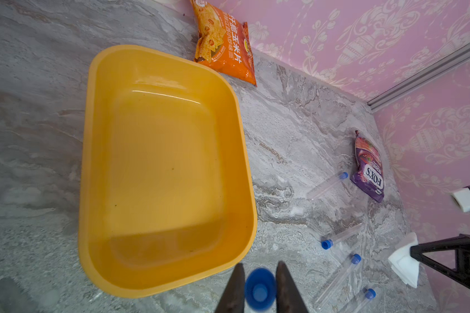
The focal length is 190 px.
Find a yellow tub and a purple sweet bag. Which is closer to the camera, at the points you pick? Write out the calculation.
Yellow tub: pixel (83, 174), depth: about 15.3 cm
Purple sweet bag: pixel (369, 171), depth: about 51.1 cm
Compare the depths: 15.3 < 51.1
Closer: yellow tub
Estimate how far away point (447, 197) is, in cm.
61.2
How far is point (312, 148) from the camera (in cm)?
45.5
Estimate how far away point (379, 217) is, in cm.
53.1
